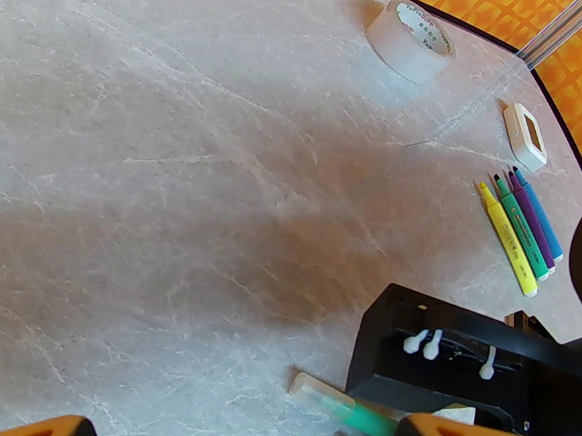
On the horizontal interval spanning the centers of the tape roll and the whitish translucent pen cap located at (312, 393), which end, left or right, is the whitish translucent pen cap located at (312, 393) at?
left
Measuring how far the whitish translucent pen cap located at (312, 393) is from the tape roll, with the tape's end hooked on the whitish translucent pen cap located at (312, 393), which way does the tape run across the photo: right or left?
right
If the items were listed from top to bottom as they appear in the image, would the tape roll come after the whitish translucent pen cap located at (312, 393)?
no
